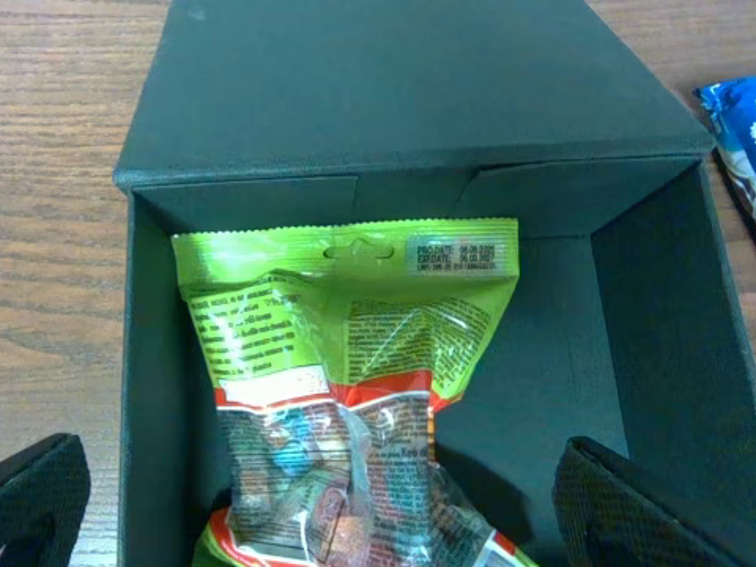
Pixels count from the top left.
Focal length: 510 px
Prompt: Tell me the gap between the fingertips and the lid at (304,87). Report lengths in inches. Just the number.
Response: 5.9

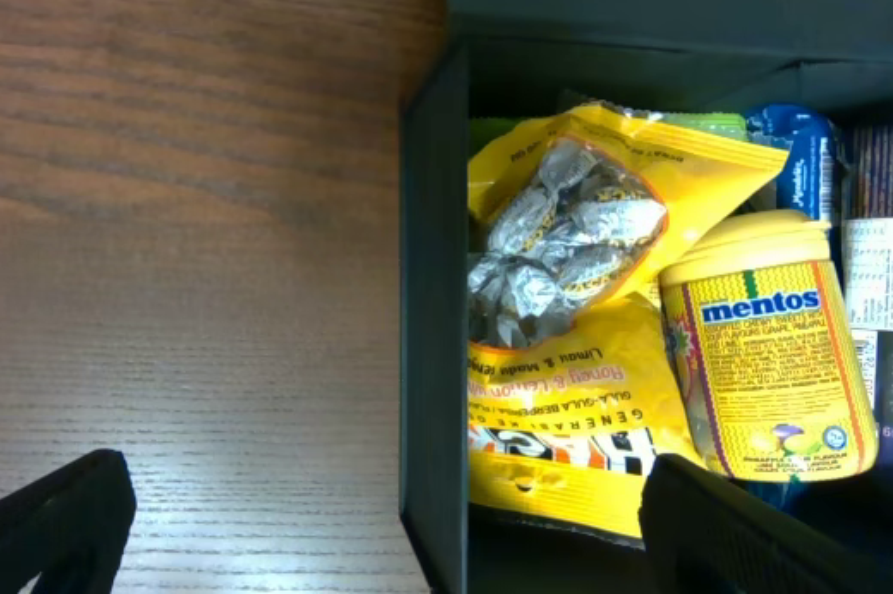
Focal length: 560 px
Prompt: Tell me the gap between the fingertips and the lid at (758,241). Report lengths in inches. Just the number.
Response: 6.7

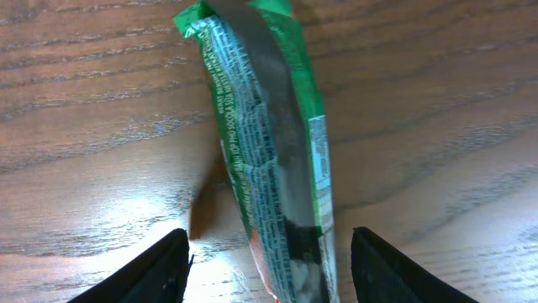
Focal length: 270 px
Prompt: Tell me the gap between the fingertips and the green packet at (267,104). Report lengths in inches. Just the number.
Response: 2.1

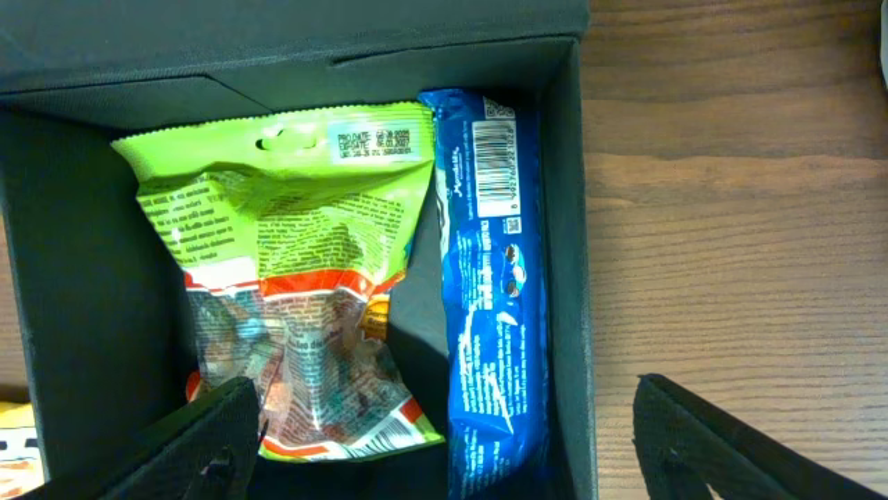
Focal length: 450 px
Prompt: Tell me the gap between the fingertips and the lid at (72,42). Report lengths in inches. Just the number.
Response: 6.5

